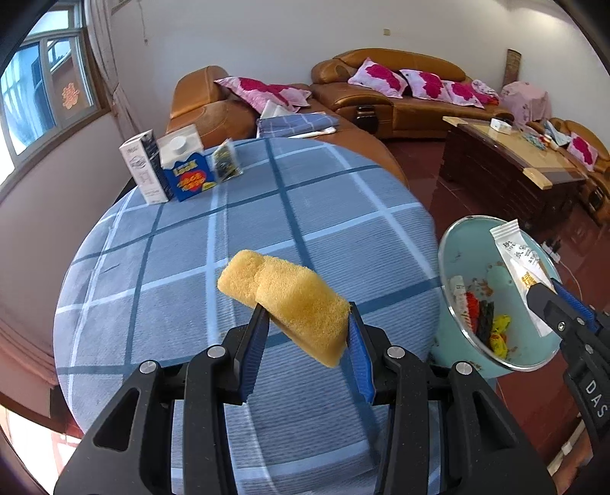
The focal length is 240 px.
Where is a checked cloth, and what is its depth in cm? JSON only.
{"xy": [172, 248], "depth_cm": 27.9}
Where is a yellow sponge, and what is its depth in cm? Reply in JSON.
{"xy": [286, 301], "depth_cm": 10.4}
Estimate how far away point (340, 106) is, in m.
1.491
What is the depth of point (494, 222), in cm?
26.1
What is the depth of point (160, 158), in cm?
32.0
